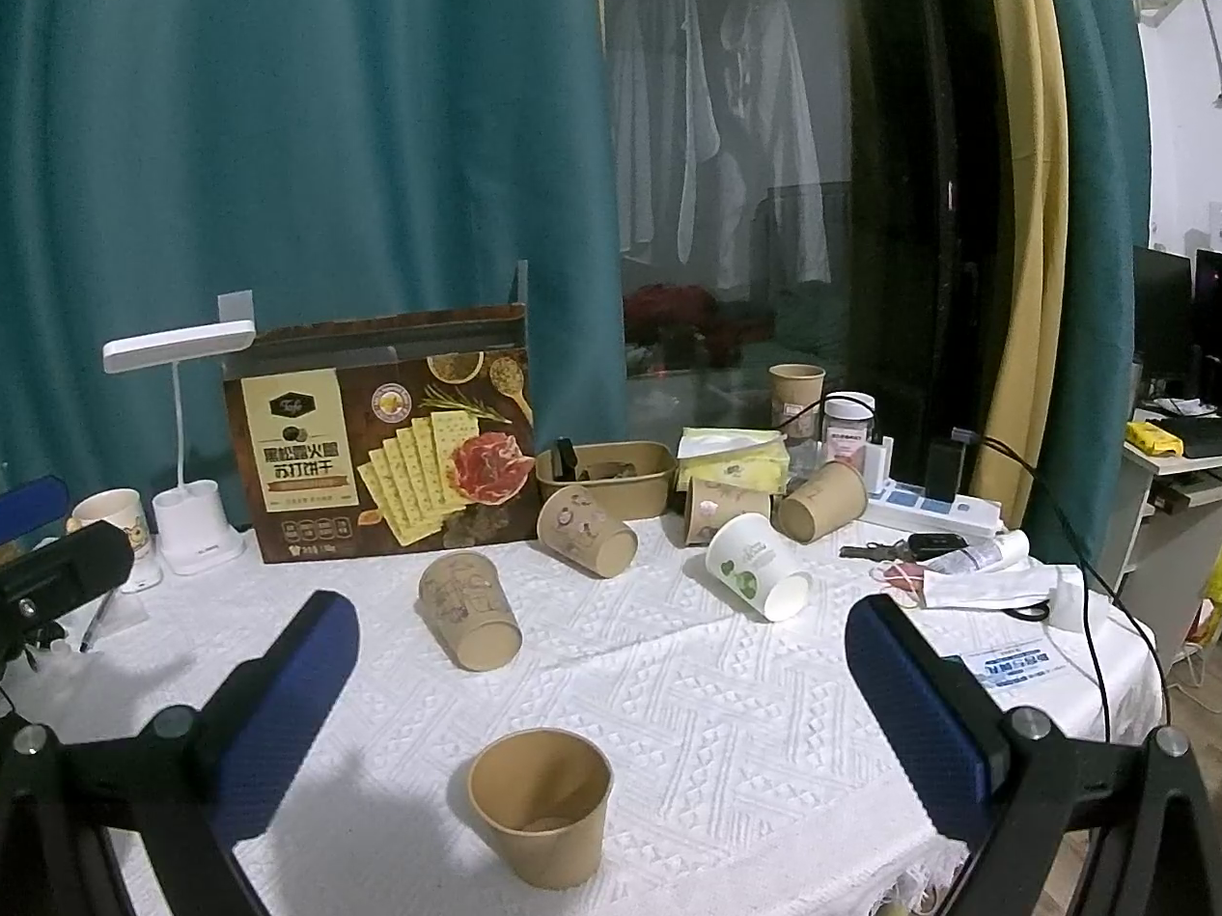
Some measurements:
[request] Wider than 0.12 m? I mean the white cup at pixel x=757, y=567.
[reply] No.
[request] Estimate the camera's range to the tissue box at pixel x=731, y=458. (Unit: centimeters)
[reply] 64.3 cm.
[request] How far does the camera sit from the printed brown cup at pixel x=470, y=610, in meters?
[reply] 0.434 m.
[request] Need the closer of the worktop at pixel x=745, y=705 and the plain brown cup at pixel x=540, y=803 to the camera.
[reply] The plain brown cup.
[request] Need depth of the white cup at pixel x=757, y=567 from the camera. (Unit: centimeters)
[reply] 47.8 cm.
